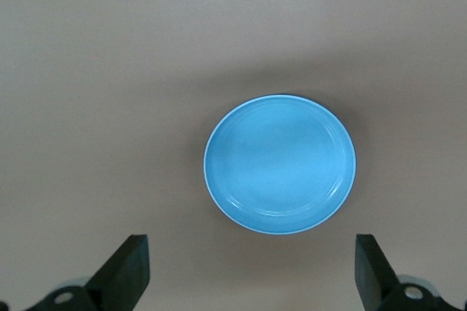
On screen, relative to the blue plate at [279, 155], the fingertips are lower.
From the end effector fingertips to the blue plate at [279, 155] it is 307 millimeters.
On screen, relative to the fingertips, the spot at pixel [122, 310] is lower.
